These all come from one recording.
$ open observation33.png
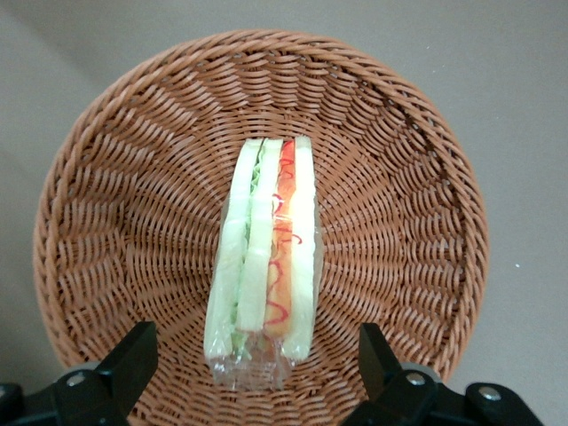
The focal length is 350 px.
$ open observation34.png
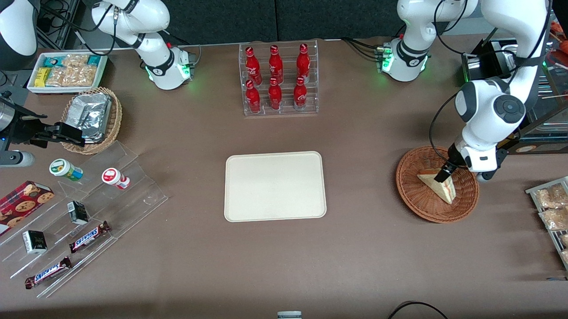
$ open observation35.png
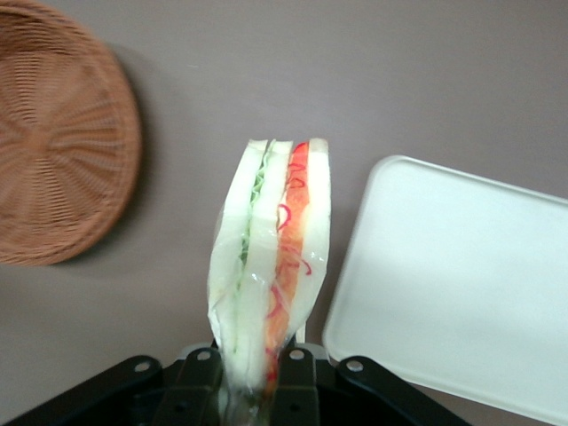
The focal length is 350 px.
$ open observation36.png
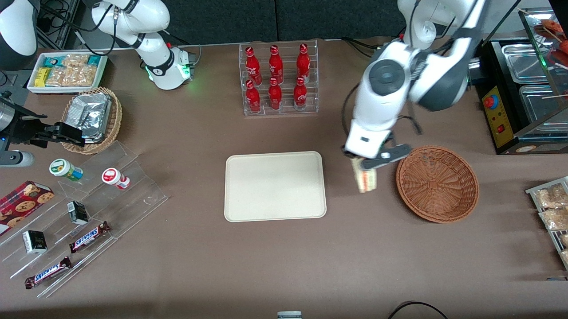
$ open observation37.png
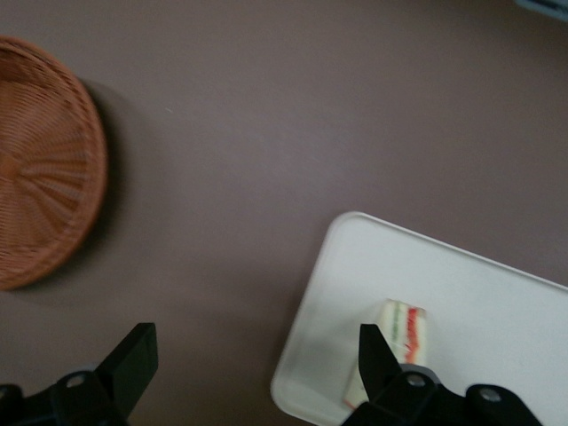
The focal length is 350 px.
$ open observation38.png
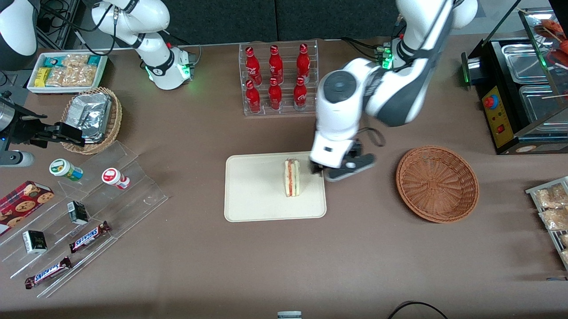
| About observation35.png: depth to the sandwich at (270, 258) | 0.133 meters |
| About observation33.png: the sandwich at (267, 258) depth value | 0.172 meters |
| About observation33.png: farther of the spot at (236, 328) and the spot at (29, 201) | The spot at (29, 201) |
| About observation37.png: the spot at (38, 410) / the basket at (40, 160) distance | 0.409 meters |
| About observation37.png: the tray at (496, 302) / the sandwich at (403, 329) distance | 0.115 meters |
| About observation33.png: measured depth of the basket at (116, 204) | 0.250 meters |
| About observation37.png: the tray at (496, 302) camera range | 0.408 meters |
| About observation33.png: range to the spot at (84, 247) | 0.234 meters |
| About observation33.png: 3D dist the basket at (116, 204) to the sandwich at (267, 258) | 0.141 meters |
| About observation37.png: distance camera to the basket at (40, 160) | 0.414 meters |
